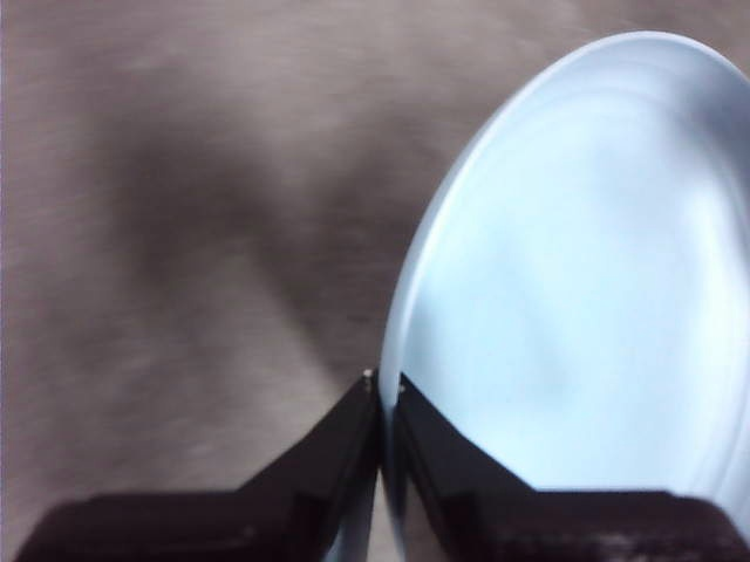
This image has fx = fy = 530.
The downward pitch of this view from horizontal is 74 degrees.
